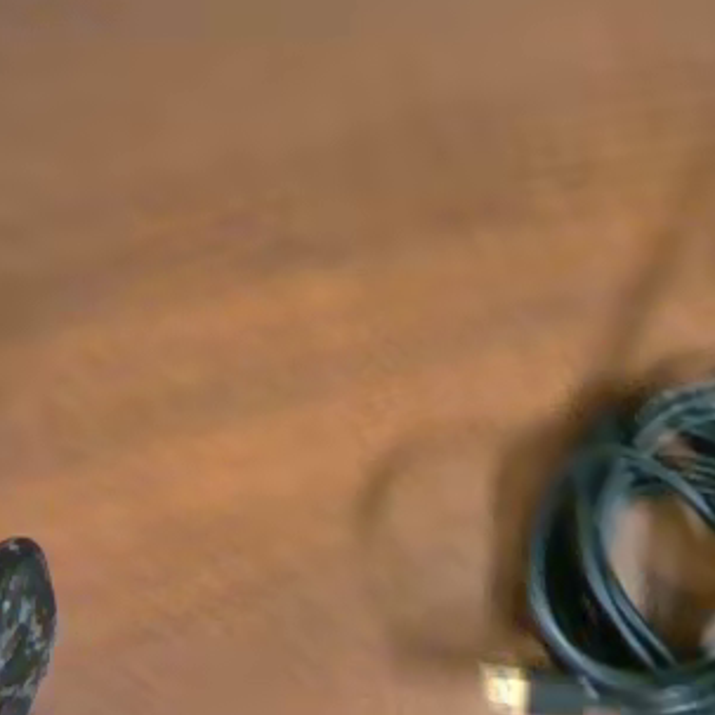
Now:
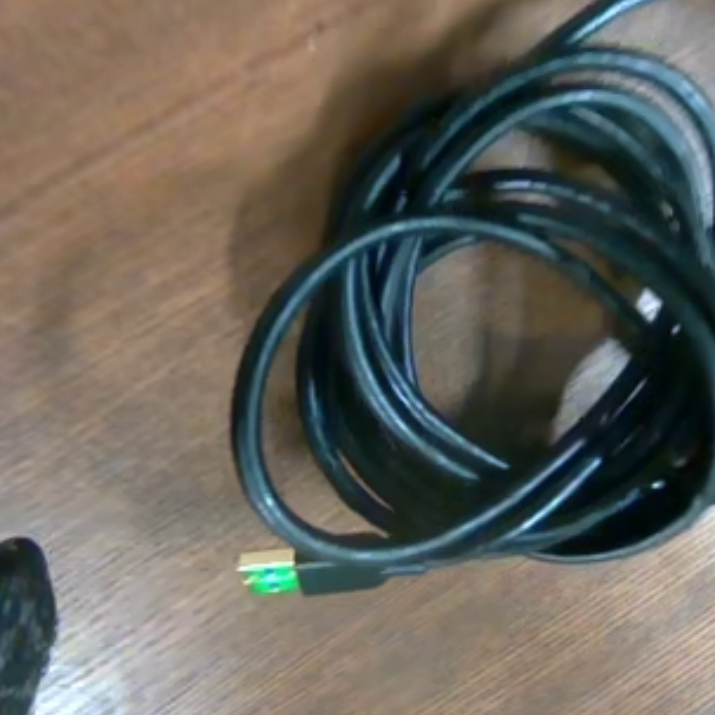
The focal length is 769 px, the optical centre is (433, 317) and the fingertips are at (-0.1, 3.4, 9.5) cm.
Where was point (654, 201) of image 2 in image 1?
out of view
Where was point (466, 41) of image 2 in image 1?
[652, 381]
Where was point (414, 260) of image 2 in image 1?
[624, 485]
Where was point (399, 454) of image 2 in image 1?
[601, 633]
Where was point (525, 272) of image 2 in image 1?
[680, 536]
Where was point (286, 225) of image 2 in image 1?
[533, 463]
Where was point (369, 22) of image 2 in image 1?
[597, 359]
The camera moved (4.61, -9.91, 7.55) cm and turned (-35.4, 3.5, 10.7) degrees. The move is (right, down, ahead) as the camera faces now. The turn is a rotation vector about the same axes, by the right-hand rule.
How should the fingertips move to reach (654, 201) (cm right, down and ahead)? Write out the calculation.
Same point in image 1: out of view, so can't triangulate
Depth by eye: about 18.3 cm
Right of the camera = (x - centre x) * depth / focal length = (654 - 433) * 18.3 / 769 = 5.3 cm
Down from the camera = (y - centre y) * depth / focal length = (201 - 317) * 18.3 / 769 = -2.8 cm
Offset = (right, down, depth) - fingertips = (5.3, -2.8, 18.3) - (-0.1, 3.4, 9.5) = (5.4, -6.2, 8.8) cm
Is that point where the fingertips would close? no
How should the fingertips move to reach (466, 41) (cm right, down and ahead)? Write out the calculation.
Same point in image 1: (652, 381)
Lens distortion: small
Corrected for the turn = (652, 381) rotated by (35.4, -3.5, -10.7) degrees = (593, -181)
Parallax in y = -181 - 41 = -222 px
Pixels from centre = -181 - 317 = -498 px
Depth = (focal length * move down - pixels from centre * move ahead) / parallax = (769 * (-9.91) - (-498) * 7.55) / (-222) = (-7620.79 - (-3759.9)) / (-222) = -3860.89 / (-222) = 17.4 cm
Right of the camera = (x - centre x) * depth / focal length = (466 - 433) * 17.4 / 769 = 0.7 cm
Down from the camera = (y - centre y) * depth / focal length = (41 - 317) * 17.4 / 769 = -6.2 cm
Offset = (right, down, depth) - fingertips = (0.7, -6.2, 17.4) - (-0.1, 3.4, 9.5) = (0.8, -9.6, 7.9) cm
Is that point where the fingertips would close? no
